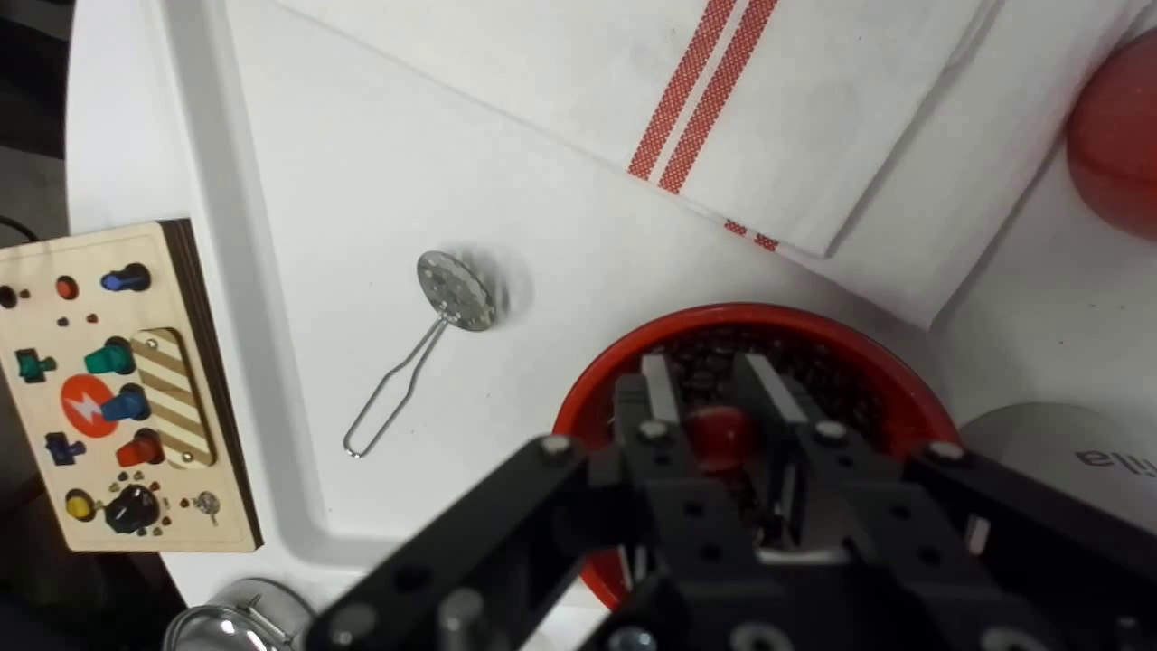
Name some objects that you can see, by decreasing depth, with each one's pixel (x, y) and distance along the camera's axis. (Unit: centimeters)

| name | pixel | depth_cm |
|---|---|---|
| wooden busy board | [113, 372] | 37.6 |
| metal strainer spoon | [458, 297] | 32.9 |
| white towel | [773, 118] | 26.8 |
| white towel | [976, 145] | 25.2 |

